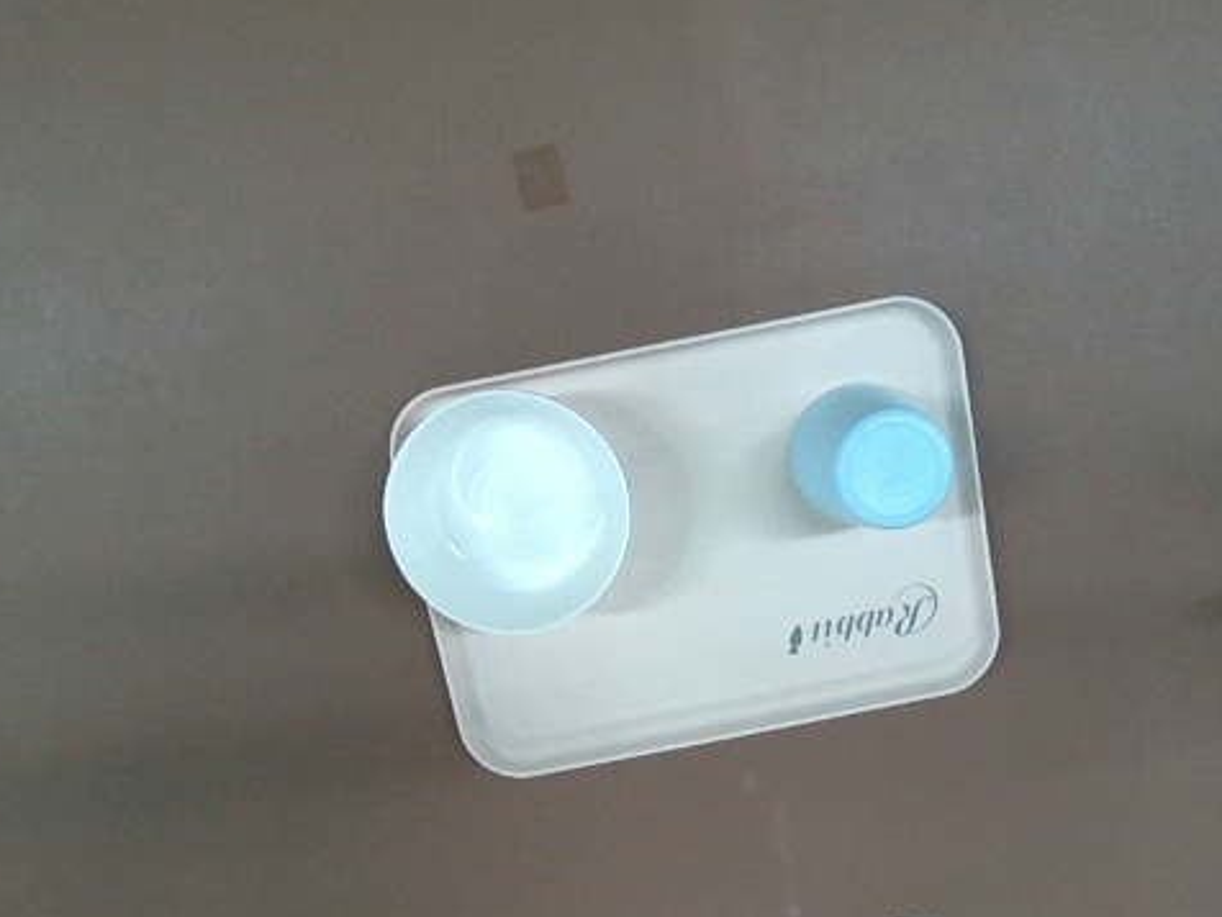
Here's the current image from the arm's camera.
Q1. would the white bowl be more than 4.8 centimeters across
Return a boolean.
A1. True

